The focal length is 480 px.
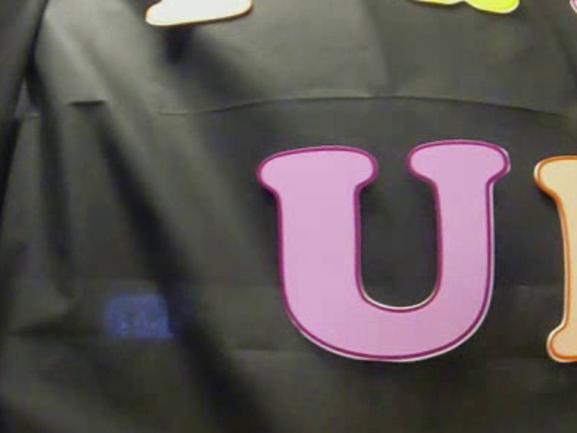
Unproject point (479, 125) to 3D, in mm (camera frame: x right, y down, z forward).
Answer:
(279, -152, 624)

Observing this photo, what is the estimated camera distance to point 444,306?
1.858 feet

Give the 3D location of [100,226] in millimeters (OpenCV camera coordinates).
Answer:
(-250, 12, 594)

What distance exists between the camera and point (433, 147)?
0.593m

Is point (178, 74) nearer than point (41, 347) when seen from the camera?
No

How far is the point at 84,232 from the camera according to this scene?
1.919ft

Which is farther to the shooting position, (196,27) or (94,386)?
(196,27)

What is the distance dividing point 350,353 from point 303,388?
0.262 feet

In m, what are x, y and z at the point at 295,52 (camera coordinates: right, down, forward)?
(0.027, -0.278, 0.672)

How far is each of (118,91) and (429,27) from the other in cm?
49.6

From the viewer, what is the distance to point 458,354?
0.559m

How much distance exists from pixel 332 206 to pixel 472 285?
8.34 inches

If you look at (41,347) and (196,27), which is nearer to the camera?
(41,347)

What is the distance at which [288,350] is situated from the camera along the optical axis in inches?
22.92

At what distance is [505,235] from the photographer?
58.6cm

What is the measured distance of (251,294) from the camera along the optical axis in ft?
1.962

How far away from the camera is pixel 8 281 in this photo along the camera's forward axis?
1.755ft

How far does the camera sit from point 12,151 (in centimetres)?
59.1

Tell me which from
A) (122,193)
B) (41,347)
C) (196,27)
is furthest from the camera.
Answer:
(196,27)

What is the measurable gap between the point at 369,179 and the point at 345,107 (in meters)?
0.121

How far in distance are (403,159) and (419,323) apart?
237 millimetres

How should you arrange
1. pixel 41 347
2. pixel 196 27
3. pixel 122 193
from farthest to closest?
pixel 196 27 → pixel 122 193 → pixel 41 347

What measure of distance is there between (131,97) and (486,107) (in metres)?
0.517
